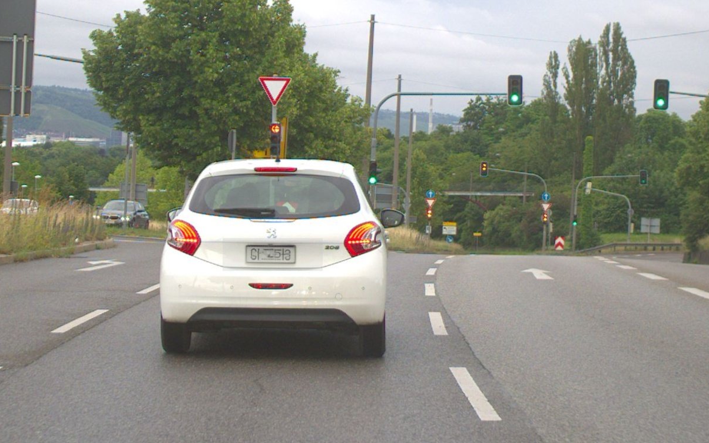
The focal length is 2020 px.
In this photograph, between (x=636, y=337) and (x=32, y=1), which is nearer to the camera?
(x=636, y=337)

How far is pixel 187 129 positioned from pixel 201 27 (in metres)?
3.20

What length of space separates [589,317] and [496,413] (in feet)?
26.3

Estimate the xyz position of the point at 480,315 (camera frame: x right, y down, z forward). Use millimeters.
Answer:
(1216, 900, 19586)

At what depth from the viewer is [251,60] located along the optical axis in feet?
203

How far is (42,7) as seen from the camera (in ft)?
120

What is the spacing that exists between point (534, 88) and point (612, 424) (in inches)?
2311

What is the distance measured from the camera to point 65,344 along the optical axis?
15295 millimetres

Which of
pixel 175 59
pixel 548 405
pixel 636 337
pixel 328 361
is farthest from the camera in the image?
pixel 175 59

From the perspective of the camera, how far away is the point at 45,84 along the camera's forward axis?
3674cm

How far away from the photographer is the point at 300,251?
13.9m

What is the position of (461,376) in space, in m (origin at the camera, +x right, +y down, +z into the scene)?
(0.73, 1.04, 13.73)

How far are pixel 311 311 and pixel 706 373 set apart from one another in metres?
2.78

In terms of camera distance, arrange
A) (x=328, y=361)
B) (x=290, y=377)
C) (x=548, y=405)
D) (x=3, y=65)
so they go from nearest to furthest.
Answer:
(x=548, y=405) < (x=290, y=377) < (x=328, y=361) < (x=3, y=65)

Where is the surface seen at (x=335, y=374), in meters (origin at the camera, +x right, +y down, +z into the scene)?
(-0.13, 1.02, 13.63)

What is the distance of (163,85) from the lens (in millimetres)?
62962

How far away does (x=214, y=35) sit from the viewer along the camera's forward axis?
6167 cm

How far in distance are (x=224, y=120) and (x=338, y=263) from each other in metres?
47.7

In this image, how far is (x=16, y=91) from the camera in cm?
3673

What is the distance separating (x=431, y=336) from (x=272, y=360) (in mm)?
2723

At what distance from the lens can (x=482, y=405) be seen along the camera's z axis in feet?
38.9

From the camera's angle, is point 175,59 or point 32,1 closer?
point 32,1
